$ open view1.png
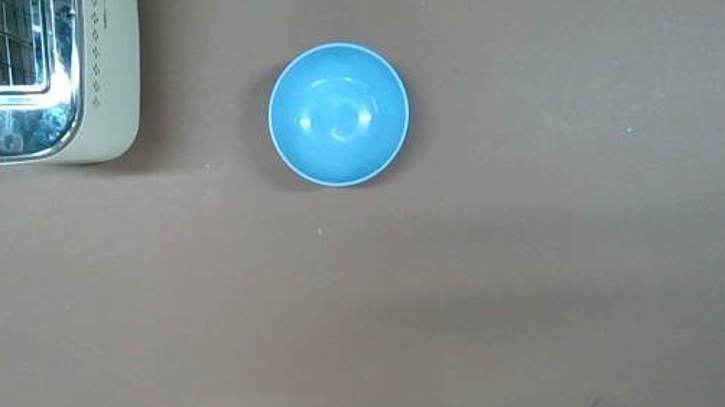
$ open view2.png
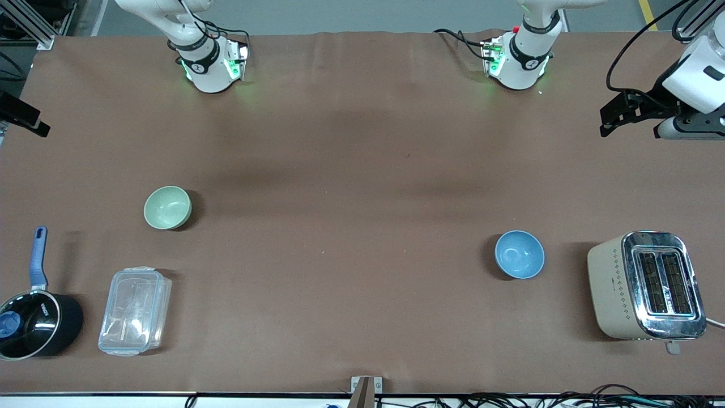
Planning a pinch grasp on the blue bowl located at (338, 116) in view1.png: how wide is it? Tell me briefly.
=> Around 13.9 centimetres across.
